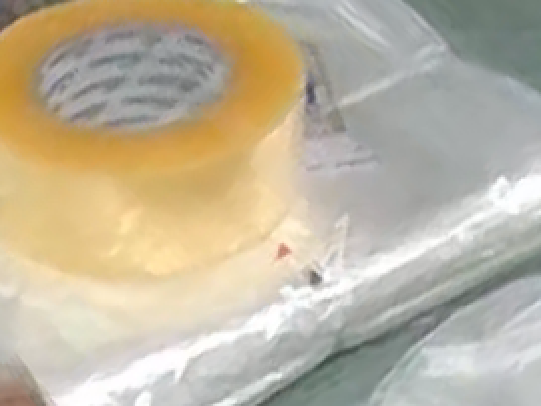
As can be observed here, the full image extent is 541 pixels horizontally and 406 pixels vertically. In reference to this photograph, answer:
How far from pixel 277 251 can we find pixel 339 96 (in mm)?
119

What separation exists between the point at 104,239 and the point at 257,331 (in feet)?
0.236

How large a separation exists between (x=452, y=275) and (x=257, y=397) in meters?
0.098

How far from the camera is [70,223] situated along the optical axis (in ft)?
1.778

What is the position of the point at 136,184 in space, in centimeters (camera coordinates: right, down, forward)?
(-5.0, -0.7, 53.7)

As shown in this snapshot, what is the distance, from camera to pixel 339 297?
544 mm

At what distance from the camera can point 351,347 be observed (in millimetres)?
552

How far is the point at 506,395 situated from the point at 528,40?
31.6 centimetres

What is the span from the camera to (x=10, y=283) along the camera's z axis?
543 millimetres

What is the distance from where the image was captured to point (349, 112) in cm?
64.5

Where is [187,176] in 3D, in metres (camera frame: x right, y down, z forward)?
(-0.031, -0.010, 0.545)

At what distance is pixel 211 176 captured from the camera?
0.552 metres

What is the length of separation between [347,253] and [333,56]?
0.499ft

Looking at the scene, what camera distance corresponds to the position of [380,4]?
71.2cm

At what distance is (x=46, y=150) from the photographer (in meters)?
0.538

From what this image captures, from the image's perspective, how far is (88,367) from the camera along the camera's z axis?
20.02 inches

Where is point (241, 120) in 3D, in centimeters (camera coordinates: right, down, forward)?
(-1.1, -3.2, 55.5)
